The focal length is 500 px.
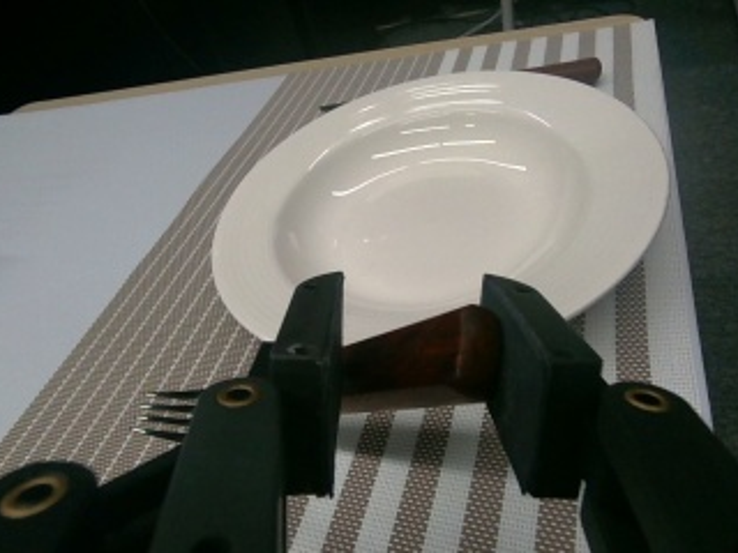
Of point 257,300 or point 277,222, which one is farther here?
point 277,222

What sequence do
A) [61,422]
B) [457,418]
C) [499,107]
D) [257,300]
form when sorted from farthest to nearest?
[499,107] > [61,422] > [257,300] > [457,418]

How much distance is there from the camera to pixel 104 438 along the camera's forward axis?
0.231 m

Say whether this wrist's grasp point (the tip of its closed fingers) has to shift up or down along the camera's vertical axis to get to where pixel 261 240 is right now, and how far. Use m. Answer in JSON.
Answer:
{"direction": "up", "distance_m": 0.025}

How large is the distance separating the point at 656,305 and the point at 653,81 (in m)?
0.186

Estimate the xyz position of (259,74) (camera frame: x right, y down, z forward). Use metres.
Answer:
(-0.122, -0.225, 0.555)

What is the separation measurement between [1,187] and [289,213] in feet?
1.210

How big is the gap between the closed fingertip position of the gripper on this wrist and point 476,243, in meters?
0.145

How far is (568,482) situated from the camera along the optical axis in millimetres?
74

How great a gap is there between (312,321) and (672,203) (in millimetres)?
226

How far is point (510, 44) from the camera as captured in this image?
0.399 meters

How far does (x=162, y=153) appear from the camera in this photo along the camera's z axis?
0.429 m

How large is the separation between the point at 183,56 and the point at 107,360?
5.239 ft

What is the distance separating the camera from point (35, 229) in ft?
1.292

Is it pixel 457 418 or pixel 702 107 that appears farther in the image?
pixel 702 107

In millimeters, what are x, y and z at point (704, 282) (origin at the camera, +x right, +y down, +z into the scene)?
(721, 13, 1083)

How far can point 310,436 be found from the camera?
0.074 m

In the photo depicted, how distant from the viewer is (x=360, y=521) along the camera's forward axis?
0.577 feet

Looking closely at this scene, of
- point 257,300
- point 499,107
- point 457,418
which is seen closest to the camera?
point 457,418

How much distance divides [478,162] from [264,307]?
15.1 cm

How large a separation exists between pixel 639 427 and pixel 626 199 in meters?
0.169

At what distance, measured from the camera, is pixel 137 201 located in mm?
380

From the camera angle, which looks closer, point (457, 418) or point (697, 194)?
point (457, 418)

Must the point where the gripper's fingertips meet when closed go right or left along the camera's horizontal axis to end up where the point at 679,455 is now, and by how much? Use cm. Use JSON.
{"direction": "right", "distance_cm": 2.9}

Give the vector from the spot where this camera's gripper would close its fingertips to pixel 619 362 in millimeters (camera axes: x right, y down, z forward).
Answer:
(89, 27, 81)

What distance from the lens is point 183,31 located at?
60.79 inches

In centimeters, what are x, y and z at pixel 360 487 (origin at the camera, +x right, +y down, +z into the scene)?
(-0.3, 7.8, 18.4)
